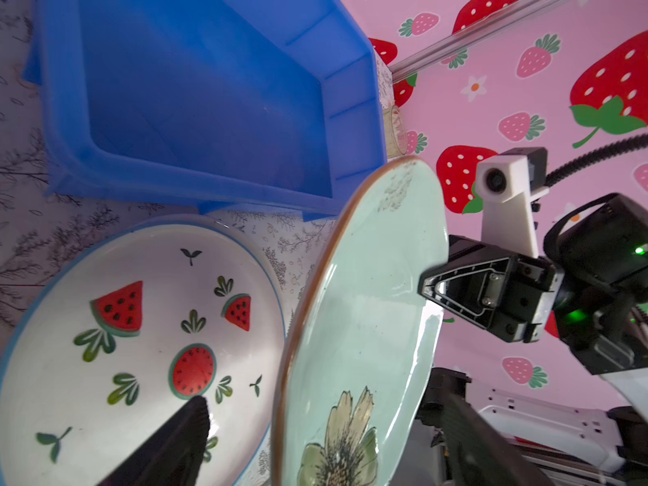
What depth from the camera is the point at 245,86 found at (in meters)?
0.324

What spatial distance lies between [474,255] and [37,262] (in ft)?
1.024

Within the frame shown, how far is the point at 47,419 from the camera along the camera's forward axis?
0.479ft

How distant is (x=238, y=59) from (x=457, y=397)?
0.364 m

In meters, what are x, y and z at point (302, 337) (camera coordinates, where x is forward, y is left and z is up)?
(0.083, 0.006, -0.028)

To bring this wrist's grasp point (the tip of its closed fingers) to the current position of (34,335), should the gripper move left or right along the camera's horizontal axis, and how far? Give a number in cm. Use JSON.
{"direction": "left", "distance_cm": 15.2}

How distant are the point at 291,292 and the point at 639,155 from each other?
76.0 cm

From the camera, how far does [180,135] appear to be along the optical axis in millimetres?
252

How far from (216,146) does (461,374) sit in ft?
1.701

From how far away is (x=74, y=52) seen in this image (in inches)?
4.76

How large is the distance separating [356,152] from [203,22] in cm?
23.4

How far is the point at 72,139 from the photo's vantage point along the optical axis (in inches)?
4.59

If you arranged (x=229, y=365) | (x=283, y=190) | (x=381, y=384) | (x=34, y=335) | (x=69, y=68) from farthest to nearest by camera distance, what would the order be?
(x=229, y=365) > (x=283, y=190) > (x=381, y=384) > (x=34, y=335) > (x=69, y=68)

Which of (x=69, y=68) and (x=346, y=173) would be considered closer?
(x=69, y=68)

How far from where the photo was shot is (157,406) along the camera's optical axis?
193mm

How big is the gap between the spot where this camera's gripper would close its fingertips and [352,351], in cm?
6.8

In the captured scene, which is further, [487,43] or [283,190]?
[487,43]

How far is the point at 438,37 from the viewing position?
2.467 ft

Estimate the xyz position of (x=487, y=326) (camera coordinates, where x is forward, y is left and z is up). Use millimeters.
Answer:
(230, -142, -68)

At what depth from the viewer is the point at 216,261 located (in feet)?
0.826

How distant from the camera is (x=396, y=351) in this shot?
0.209m

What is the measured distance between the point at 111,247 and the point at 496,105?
2.823ft

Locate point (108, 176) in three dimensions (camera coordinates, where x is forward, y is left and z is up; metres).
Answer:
(0.126, 0.097, 0.028)

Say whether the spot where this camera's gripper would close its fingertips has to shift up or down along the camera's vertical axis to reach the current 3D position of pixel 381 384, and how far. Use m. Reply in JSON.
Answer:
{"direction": "down", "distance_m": 0.041}

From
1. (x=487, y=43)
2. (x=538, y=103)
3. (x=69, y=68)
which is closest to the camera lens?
(x=69, y=68)

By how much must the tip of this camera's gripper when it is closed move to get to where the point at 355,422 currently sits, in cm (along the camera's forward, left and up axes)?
(6.8, -1.8, -4.7)

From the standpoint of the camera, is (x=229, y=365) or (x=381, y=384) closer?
(x=381, y=384)
